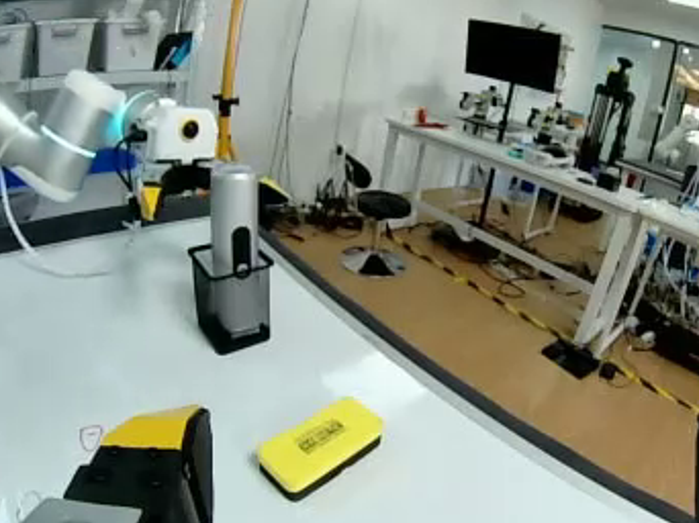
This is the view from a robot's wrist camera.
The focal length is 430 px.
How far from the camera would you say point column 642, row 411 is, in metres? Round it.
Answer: That's 1.38 m.
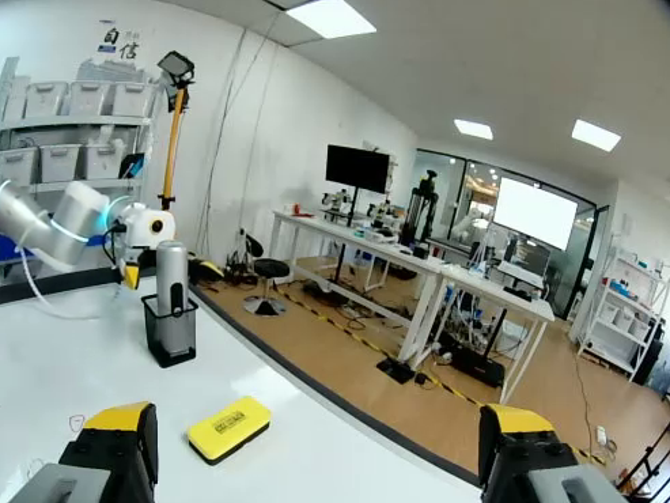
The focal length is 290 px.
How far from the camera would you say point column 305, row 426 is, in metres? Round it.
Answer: That's 0.34 m.
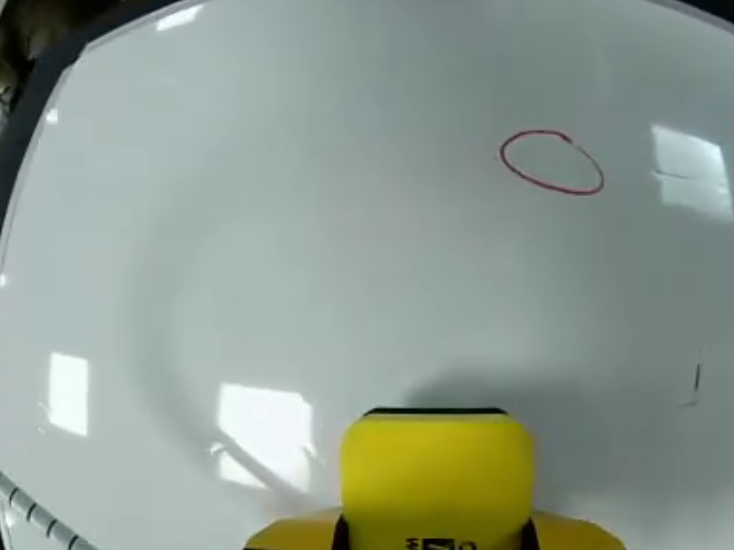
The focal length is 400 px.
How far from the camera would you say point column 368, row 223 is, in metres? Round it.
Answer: That's 0.16 m.
